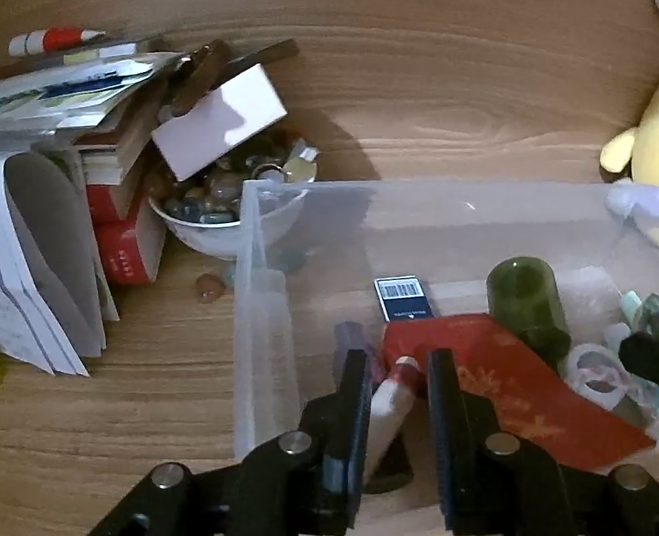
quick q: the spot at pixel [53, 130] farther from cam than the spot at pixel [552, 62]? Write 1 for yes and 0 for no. 0
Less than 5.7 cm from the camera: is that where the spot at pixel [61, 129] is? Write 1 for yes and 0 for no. 0
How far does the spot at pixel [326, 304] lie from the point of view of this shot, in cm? 24.8 cm.
